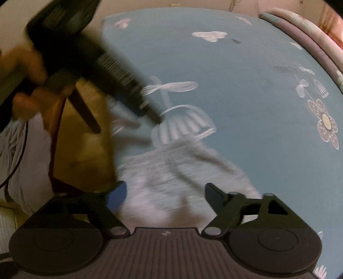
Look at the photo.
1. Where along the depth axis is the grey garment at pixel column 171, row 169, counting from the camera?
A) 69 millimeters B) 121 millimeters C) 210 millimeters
C)
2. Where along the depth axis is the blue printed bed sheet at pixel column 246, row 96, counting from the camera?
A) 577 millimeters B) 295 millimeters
B)
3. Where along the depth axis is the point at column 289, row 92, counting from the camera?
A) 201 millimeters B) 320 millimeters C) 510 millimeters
B)
